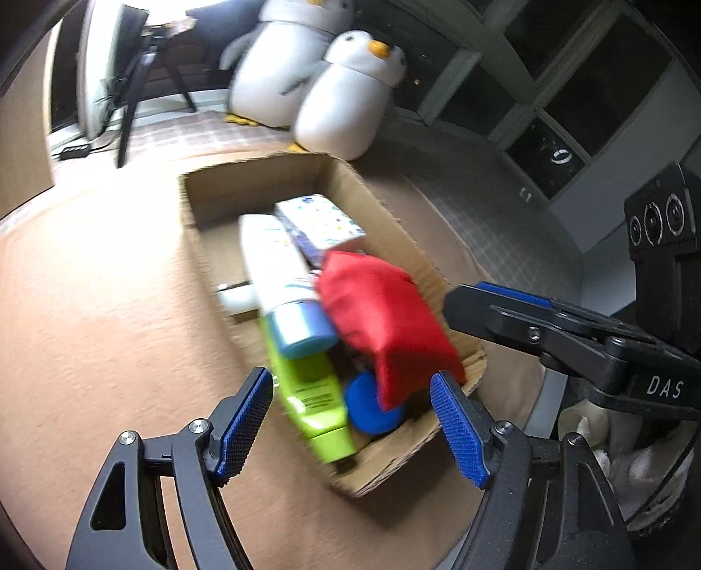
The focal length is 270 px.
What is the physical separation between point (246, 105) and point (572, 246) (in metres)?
1.339

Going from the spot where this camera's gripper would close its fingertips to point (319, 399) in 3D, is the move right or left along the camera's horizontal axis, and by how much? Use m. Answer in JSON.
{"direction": "left", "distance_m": 0.022}

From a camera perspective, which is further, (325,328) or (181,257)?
(181,257)

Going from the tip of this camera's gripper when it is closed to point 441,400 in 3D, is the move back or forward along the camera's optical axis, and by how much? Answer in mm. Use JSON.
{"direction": "back", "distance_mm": 33}

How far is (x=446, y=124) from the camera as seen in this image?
33.53 inches

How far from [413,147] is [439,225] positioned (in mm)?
283

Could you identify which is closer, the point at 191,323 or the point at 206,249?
the point at 191,323

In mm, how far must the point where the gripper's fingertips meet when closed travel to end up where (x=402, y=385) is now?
42

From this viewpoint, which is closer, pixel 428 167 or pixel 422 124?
pixel 428 167

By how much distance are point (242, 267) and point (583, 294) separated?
3.251ft

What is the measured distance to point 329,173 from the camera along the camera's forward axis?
0.272 m

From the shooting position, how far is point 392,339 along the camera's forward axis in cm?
15.3

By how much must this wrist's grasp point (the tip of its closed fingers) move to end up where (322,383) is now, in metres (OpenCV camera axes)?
(-0.021, 0.025, 0.053)

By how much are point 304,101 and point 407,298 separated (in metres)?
0.294

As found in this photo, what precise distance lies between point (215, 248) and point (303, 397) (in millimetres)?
150

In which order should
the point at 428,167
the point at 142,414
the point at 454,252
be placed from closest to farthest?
the point at 142,414 → the point at 454,252 → the point at 428,167

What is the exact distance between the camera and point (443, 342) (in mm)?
188

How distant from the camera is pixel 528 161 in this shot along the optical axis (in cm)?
106.1

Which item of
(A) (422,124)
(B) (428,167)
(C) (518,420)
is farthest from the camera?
(A) (422,124)

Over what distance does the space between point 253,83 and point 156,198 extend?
233 mm

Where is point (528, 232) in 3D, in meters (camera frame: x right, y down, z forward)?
(0.499, -0.188, 0.627)

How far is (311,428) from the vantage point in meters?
0.157

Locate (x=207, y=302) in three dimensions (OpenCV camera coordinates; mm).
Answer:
(-118, 3, 197)

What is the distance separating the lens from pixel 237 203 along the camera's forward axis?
0.766 ft

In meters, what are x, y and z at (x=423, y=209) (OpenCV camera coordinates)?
(0.114, -0.142, 0.403)

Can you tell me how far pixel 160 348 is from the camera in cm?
16.3

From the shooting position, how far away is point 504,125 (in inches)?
40.12
